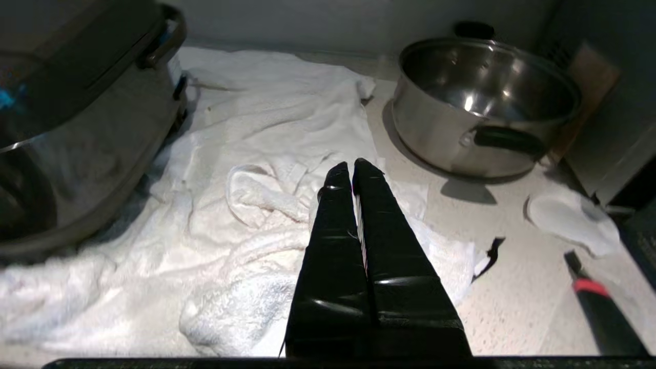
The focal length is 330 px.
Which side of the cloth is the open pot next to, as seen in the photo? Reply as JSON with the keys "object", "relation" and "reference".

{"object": "pot", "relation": "to the right of", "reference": "cloth"}

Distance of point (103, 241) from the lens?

The depth is 0.344 m.

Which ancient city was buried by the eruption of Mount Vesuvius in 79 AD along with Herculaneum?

Pompeii was buried along with Herculaneum when Mount Vesuvius erupted in 79 AD.

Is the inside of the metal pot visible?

Yes, it is.

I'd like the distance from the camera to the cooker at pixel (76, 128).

Approximately 0.274 m.

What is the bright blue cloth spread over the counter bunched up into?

The cloth on the counter is white, not bright blue, and it is bunched into loose folds.

